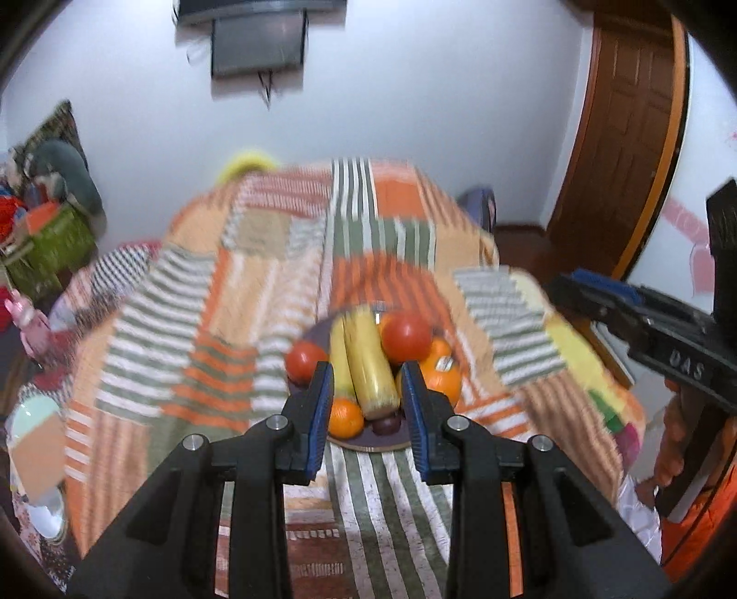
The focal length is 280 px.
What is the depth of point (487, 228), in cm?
145.4
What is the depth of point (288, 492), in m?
0.198
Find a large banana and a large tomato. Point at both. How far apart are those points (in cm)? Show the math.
Large banana: pixel (372, 377), depth ≈ 25.0 cm
Large tomato: pixel (303, 358), depth ≈ 27.0 cm
Gap across the image ≈ 6.9 cm
Depth gap = 27.0 − 25.0 = 2.0 cm
Total distance = √(gap across the image² + depth gap²) = √(6.9² + 2.0²) = 7.2 cm
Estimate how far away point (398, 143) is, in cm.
129.3
